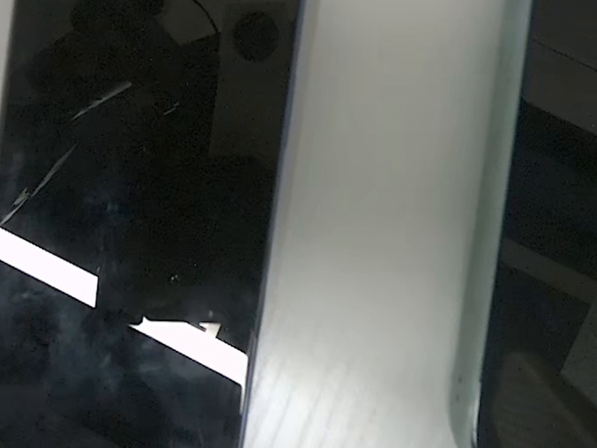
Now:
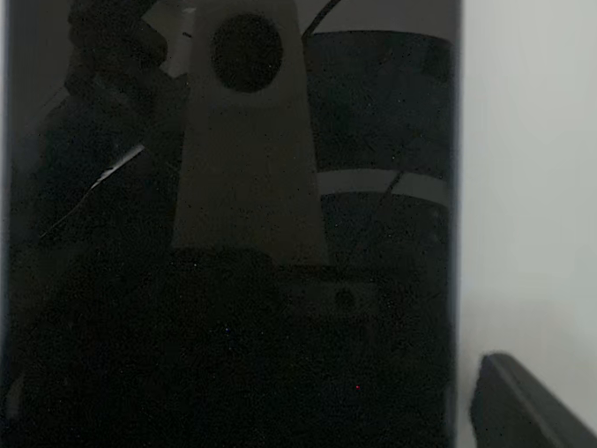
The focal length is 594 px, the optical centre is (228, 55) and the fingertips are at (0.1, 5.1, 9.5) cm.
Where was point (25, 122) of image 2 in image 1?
[32, 45]
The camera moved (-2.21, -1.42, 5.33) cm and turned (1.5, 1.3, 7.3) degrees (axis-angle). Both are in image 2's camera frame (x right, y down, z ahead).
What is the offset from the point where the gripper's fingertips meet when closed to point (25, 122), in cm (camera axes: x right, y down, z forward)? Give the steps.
In image 1: (32, 45)
Lens distortion: small, but non-square pixels can throw off triangulation
Estimated depth ≈ 9.5 cm
Right of the camera = (x - centre x) * depth / focal length = (25 - 228) * 9.5 / 594 = -3.2 cm
Down from the camera = (y - centre y) * depth / focal length = (122 - 55) * 9.5 / 594 = 1.1 cm
Offset = (right, down, depth) - fingertips = (-3.2, 1.1, 9.5) - (0.1, 5.1, 9.5) = (-3.3, -4.0, 0.0) cm
Between the fingers? no
